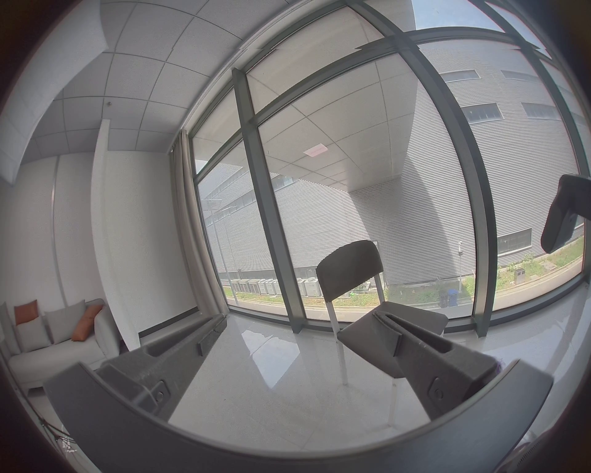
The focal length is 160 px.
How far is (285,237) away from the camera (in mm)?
1418

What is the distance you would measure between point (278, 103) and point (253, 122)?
0.327 m

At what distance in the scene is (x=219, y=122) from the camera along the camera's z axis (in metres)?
1.659

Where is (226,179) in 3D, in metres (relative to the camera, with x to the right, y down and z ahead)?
(-0.809, -0.669, 1.730)

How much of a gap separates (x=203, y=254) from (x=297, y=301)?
1.370m

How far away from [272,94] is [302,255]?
1561mm

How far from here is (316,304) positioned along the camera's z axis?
4.441 feet

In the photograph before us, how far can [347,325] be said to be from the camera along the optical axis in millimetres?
1170

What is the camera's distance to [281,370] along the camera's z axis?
925 mm

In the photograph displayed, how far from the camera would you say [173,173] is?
6.774 feet

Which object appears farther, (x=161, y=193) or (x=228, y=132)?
(x=161, y=193)

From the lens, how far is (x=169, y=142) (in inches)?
76.16

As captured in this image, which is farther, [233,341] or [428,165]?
[233,341]

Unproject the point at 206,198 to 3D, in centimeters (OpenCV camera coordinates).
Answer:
(-126.5, -53.9, 204.8)

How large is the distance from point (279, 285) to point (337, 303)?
19.94 inches

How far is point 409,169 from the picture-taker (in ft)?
2.674

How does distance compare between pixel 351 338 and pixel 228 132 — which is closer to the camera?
pixel 351 338

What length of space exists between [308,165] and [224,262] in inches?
63.48

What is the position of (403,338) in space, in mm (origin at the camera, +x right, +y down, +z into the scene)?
(53, 50, 61)

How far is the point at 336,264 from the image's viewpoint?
69.0 centimetres

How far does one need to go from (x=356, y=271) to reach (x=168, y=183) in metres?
2.971

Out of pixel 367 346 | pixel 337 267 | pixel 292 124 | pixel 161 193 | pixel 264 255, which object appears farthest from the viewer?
pixel 161 193

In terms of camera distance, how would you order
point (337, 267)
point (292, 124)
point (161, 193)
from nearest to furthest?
point (337, 267) < point (292, 124) < point (161, 193)
